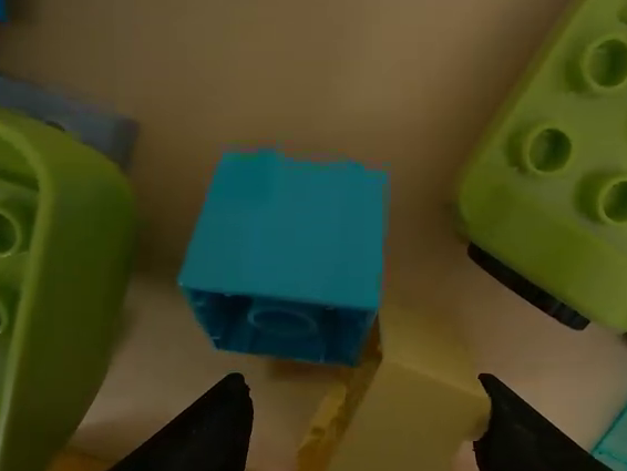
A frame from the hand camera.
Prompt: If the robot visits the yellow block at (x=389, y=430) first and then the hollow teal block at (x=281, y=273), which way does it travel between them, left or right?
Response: left

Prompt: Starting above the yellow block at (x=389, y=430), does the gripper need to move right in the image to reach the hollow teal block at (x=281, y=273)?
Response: no

